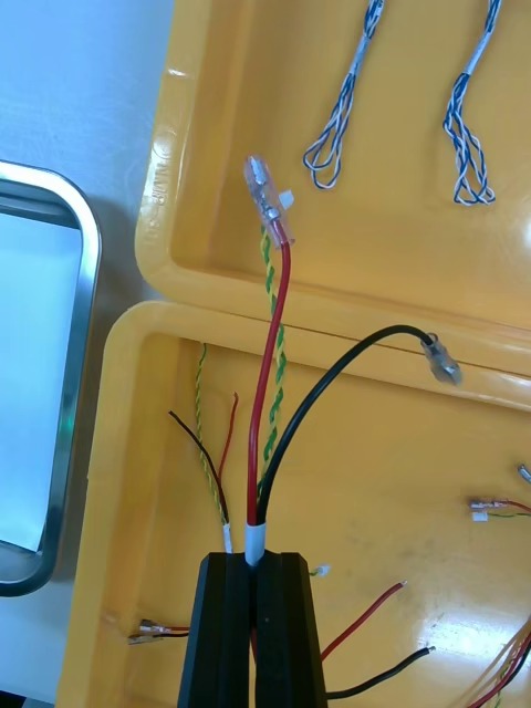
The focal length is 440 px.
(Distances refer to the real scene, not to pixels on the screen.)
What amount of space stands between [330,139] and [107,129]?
5.05 inches

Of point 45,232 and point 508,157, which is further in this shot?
point 45,232

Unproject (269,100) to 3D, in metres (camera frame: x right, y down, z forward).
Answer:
(0.007, -0.140, 0.238)

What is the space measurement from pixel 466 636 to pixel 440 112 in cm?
31.7

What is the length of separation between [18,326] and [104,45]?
0.172 metres

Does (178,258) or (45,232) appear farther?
(45,232)

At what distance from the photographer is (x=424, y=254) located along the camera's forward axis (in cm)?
24.4

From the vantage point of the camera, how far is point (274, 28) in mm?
233

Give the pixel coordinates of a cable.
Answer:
[262,382]

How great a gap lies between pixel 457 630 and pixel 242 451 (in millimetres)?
180

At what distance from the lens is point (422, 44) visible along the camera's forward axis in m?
0.227

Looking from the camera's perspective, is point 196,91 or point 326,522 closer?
point 196,91

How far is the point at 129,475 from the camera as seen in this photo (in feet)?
0.734

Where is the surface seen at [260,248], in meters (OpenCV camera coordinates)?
(0.003, -0.061, 0.251)

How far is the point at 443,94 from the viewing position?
23.0cm

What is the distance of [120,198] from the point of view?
0.844 ft

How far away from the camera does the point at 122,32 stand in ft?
0.796

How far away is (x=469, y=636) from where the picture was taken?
0.277 meters
